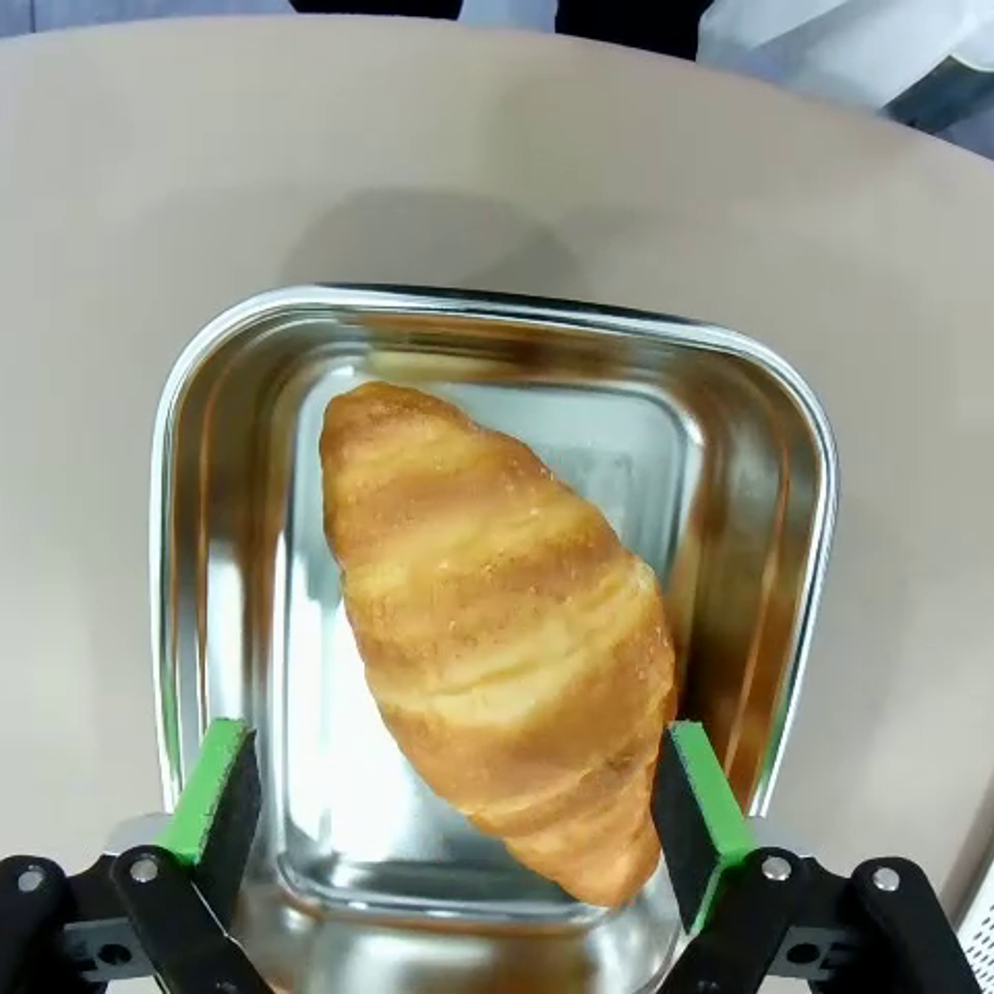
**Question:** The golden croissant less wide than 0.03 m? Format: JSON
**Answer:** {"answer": false}

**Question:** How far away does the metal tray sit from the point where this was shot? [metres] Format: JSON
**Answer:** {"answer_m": 0.15}

